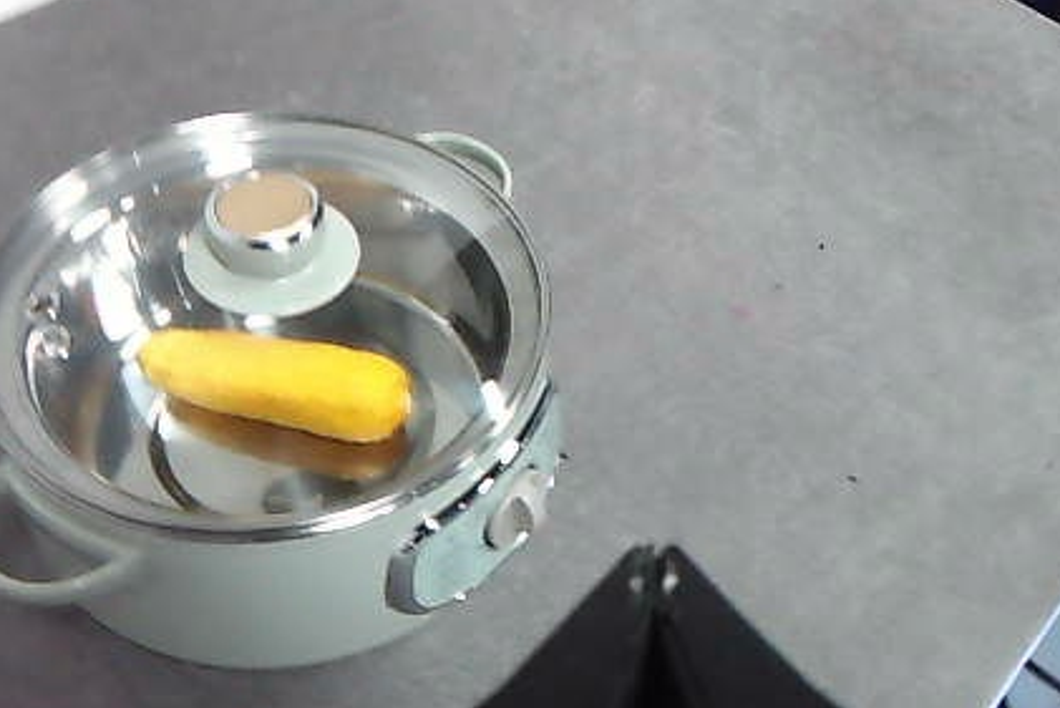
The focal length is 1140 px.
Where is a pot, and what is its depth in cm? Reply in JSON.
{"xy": [222, 540], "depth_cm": 43.2}
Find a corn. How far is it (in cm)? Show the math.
Position in the image: (318, 389)
Edge pixels: (143, 347), (408, 408)
Apparent size = √((408 − 143)² + (408 − 347)²) = 272 px
Physical size ≈ 12.9 cm
Depth = focal length × physical size ÷ apparent size = 1140 × 12.9 ÷ 272 = 54.1 cm
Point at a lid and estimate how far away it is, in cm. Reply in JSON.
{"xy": [313, 228], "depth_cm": 46.0}
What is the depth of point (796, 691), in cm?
9.6
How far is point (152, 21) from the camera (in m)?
0.818
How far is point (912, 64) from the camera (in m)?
0.903
